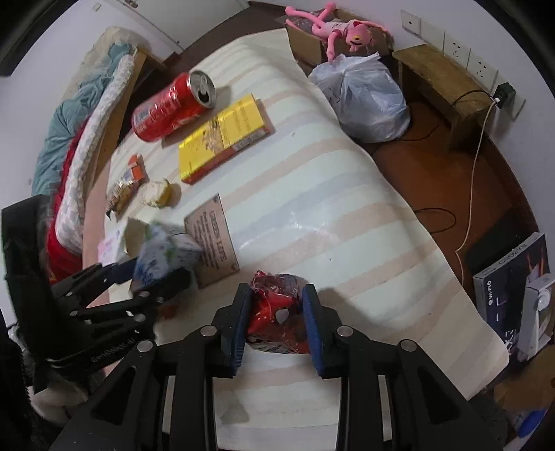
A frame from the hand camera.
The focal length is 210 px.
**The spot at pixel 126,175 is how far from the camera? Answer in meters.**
0.246

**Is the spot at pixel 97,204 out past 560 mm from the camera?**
No.

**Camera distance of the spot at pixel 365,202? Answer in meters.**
0.133

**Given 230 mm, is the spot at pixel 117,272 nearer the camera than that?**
Yes.

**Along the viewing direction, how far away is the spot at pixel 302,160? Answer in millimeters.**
155

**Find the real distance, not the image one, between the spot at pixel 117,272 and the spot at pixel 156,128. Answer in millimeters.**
172

